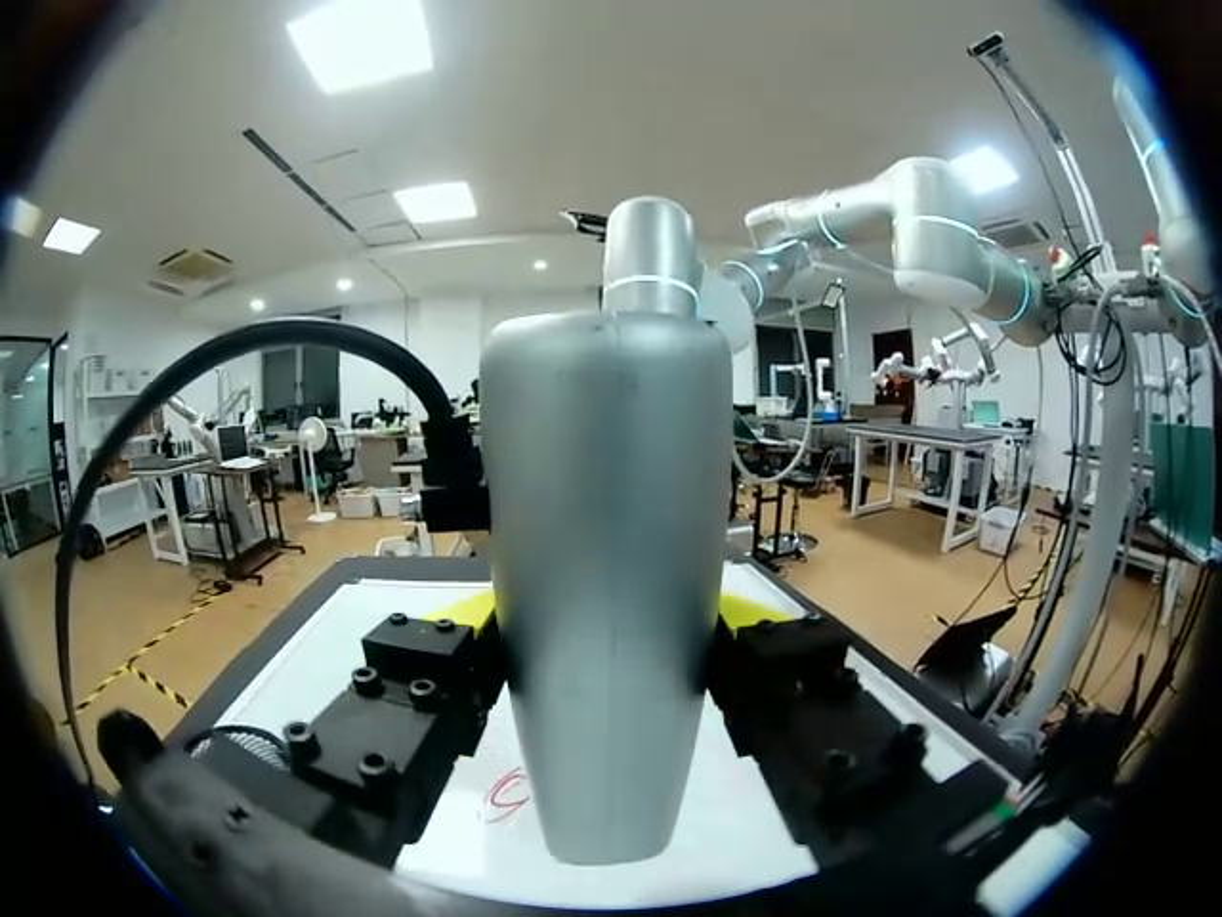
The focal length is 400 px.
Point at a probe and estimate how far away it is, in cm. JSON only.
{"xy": [606, 572], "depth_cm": 7.4}
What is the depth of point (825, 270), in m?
4.197
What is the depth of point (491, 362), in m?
0.078
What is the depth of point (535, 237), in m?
3.460
